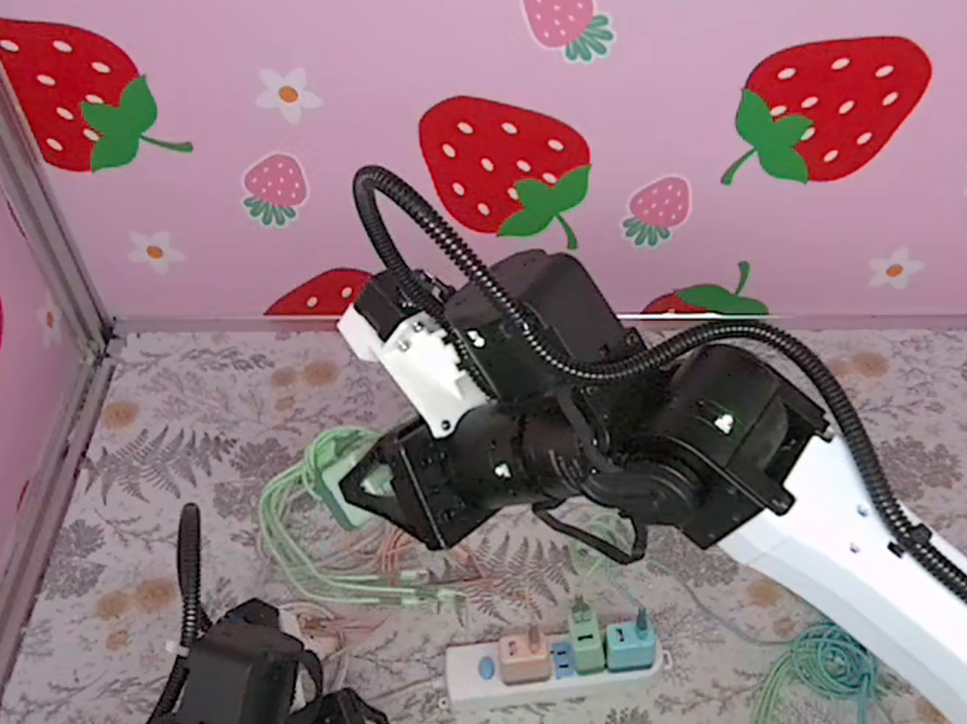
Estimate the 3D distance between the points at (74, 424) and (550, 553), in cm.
57.7
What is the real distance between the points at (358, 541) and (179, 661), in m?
0.422
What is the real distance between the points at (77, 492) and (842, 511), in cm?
86.8
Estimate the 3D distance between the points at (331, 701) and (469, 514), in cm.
21.5
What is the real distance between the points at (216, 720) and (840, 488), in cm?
37.3
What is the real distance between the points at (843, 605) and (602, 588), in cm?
55.1
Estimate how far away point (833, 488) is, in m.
0.481
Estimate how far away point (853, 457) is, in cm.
48.9
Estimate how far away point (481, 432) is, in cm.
56.9
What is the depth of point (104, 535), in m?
1.064
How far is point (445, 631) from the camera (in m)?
0.992
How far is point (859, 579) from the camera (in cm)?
47.4
